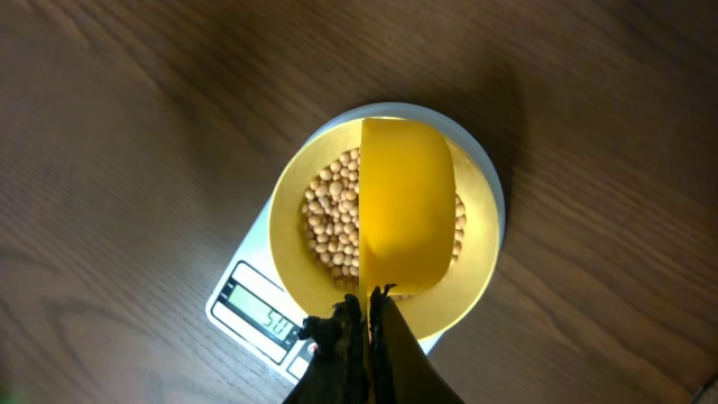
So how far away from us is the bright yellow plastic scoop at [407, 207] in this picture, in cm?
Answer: Roughly 11.3 centimeters.
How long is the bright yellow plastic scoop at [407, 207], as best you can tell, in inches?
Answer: Best guess, 2.3 inches.
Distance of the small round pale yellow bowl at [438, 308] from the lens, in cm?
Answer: Estimated at 19.9 centimeters.
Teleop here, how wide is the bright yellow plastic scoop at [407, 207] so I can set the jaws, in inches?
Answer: About 1.2 inches.
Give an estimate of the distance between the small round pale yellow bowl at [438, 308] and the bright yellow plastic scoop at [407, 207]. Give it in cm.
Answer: 10.7 centimeters
